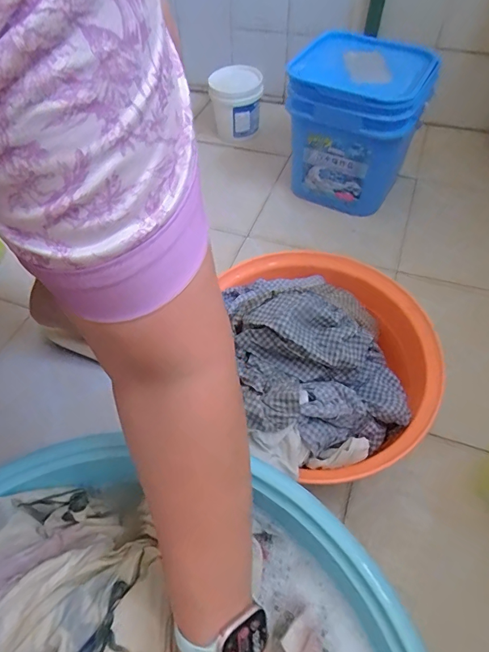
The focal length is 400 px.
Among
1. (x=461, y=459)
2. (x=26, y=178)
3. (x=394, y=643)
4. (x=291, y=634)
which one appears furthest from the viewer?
(x=461, y=459)

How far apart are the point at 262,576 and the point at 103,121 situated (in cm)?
39.9

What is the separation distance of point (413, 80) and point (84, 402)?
2.404 ft

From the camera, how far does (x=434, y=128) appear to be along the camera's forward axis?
0.985 metres

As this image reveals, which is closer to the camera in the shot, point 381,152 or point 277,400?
point 277,400

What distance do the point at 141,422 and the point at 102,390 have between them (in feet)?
1.350

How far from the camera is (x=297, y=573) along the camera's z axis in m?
0.382

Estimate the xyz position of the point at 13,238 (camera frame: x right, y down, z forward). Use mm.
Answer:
(-110, -42, 192)

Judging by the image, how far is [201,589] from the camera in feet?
0.890

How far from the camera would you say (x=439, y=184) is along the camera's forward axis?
0.891m

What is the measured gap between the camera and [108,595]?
34.9cm

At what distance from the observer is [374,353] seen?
1.649 feet

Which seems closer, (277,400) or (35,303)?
(277,400)

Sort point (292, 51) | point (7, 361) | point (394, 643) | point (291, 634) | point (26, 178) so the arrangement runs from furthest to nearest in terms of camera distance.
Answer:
point (292, 51), point (7, 361), point (291, 634), point (394, 643), point (26, 178)

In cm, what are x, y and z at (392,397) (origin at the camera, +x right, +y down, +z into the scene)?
(17.9, 8.6, 48.6)

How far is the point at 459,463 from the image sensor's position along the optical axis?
0.548m

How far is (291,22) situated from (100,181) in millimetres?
1025

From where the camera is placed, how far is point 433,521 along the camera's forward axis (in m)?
0.527

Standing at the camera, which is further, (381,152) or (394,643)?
(381,152)

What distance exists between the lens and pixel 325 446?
1.474ft

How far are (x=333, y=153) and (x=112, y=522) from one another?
68.0 cm

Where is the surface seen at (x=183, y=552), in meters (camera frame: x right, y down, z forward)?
(-0.041, 0.153, 0.272)

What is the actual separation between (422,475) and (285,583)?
0.270 m
